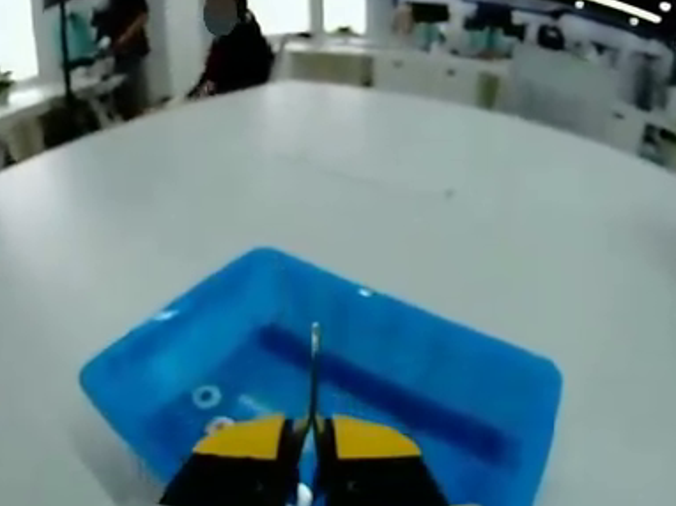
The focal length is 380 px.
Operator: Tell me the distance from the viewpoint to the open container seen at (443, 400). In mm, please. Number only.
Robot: 171
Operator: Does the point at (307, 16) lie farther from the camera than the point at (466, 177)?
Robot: Yes
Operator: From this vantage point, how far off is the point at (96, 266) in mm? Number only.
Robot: 267
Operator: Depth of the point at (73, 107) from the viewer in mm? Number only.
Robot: 1391
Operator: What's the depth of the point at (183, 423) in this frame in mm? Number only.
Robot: 161
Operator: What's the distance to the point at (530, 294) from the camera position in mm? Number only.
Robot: 261
